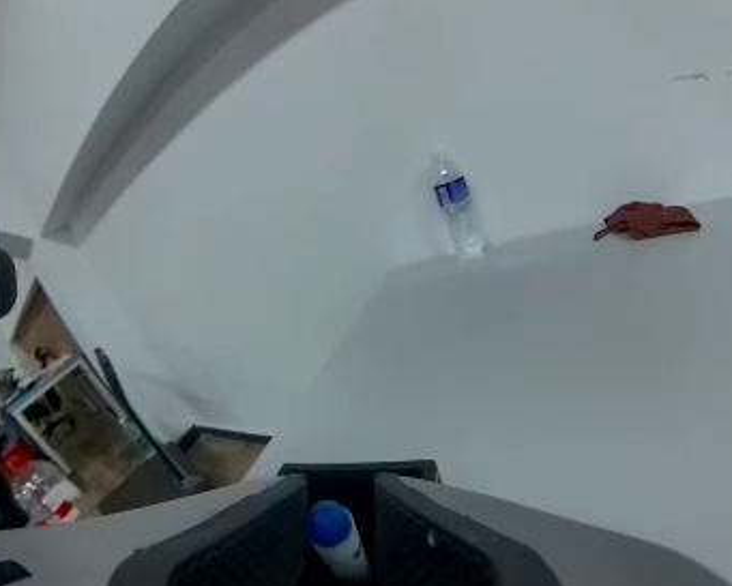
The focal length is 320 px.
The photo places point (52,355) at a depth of 232.0 cm.
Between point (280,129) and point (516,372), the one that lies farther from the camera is point (280,129).
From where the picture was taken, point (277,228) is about 81.2 cm away.
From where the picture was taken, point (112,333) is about 130.8 cm away.
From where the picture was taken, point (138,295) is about 120.9 cm away.
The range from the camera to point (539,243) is 58.4 cm.
